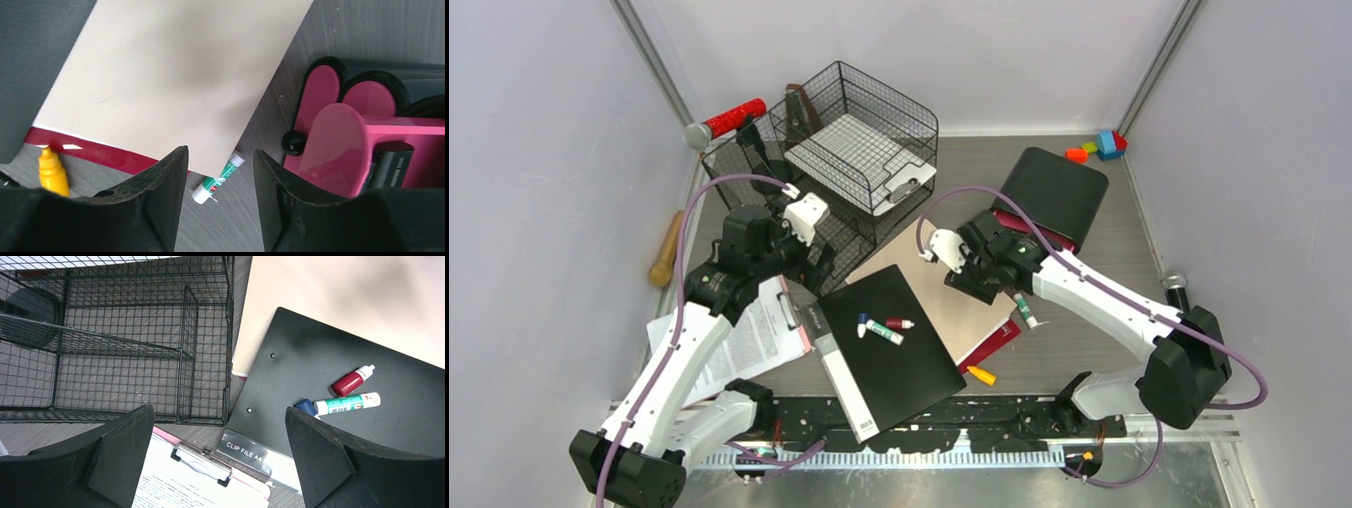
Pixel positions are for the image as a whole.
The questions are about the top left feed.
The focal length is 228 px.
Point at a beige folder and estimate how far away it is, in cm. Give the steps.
Pixel: (173, 78)
Endpoints: (88, 18), (256, 107)
Apparent size = sqrt((256 - 88)**2 + (107 - 18)**2) = 190 px
Real size ~ 15.9 cm
Distance from the camera = focal length * real size / apparent size = 228 * 15.9 / 190 = 19.1 cm
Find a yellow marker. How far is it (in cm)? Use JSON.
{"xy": [53, 170], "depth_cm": 21.6}
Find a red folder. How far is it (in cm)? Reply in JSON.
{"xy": [104, 152], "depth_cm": 23.4}
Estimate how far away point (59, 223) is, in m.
0.039
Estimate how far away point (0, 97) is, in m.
0.182
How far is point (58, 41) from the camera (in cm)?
17.5
